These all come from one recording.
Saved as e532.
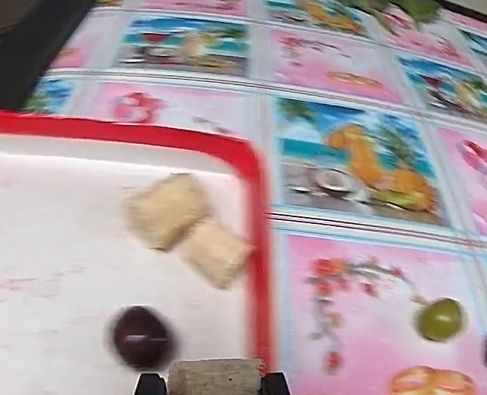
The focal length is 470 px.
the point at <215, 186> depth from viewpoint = 11.5 inches
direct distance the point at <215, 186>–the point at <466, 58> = 17.6 inches
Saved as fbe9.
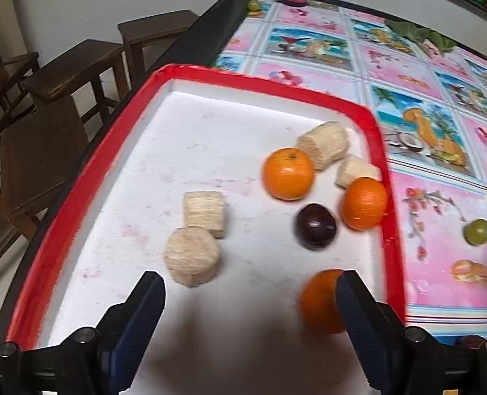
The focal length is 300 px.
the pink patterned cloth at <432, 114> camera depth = 12.4 inches
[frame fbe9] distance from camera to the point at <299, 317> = 6.3 inches
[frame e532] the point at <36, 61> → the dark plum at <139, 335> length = 12.5 inches
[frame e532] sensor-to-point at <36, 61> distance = 15.5 inches
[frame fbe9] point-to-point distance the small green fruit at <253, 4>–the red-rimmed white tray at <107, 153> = 17.5 inches
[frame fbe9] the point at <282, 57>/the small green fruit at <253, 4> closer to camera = the point at <282, 57>
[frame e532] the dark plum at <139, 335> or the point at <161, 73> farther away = the point at <161, 73>
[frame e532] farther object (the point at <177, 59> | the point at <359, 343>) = the point at <177, 59>
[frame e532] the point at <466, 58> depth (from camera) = 21.8 inches
